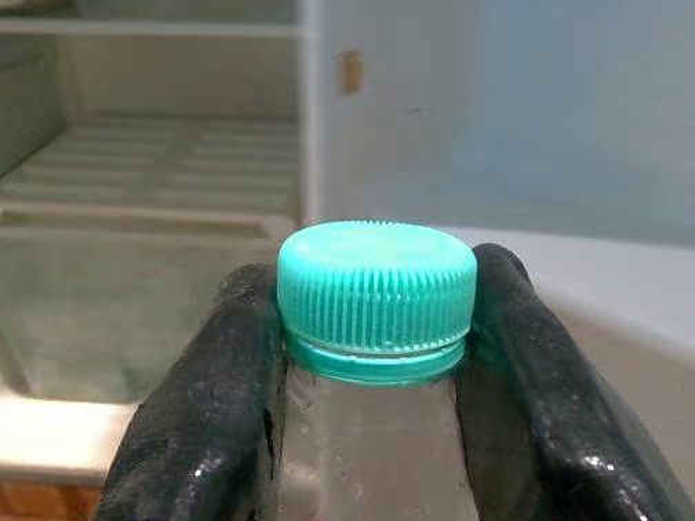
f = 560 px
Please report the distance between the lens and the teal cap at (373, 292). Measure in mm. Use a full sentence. From the viewpoint of this photo, the teal cap at (373, 292) is 72 millimetres away.
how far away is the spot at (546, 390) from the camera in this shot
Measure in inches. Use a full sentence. From where the picture was taken, the spot at (546, 390) is about 2.5 inches away.
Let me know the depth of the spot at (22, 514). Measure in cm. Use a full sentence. The distance between the lens and the spot at (22, 514) is 63.2 centimetres.
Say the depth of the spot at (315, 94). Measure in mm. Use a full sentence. The depth of the spot at (315, 94) is 182 millimetres.
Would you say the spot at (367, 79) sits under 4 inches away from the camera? no
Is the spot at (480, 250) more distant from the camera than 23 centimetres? no
